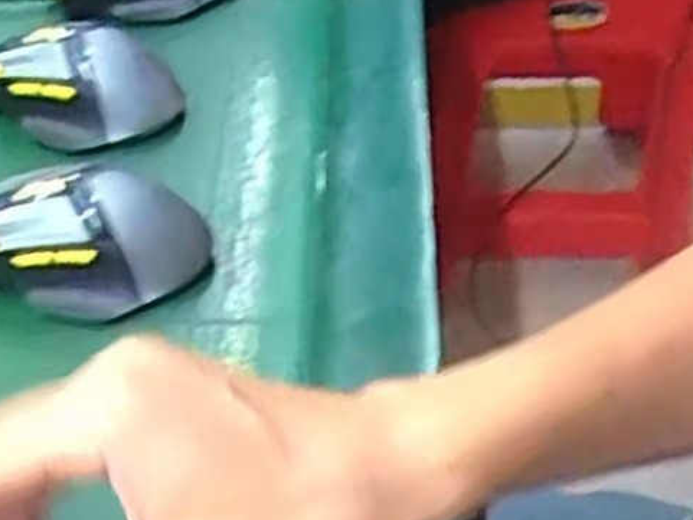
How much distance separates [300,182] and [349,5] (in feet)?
0.52

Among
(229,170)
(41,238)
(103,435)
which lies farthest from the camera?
(229,170)

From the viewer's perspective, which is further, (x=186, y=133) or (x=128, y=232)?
(x=186, y=133)

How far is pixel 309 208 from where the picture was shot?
502 millimetres

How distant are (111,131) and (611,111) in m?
1.27

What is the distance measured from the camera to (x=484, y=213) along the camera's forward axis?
1.43 m

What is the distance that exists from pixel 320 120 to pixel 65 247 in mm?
163

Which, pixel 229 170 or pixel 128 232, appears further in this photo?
pixel 229 170

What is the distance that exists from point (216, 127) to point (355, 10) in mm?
129

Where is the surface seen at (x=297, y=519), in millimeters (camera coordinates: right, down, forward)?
(-12, 64, 256)

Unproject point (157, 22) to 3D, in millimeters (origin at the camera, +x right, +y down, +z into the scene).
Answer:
(-112, -140, 609)

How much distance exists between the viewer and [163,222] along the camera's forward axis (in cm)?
46.1

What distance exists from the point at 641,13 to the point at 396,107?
26.71 inches

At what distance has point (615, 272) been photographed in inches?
61.52

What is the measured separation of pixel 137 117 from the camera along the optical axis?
1.746 ft

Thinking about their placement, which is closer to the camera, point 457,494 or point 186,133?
point 457,494

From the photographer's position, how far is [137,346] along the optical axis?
0.28m

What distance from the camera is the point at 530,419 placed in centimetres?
30.1

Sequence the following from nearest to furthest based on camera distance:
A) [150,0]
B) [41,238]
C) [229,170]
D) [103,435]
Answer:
[103,435], [41,238], [229,170], [150,0]

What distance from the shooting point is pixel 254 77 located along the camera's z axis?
22.31 inches

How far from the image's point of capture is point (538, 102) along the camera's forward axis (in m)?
1.70

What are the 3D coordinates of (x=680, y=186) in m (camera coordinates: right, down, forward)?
(0.376, -0.083, 1.225)

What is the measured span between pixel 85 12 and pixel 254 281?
0.23 metres
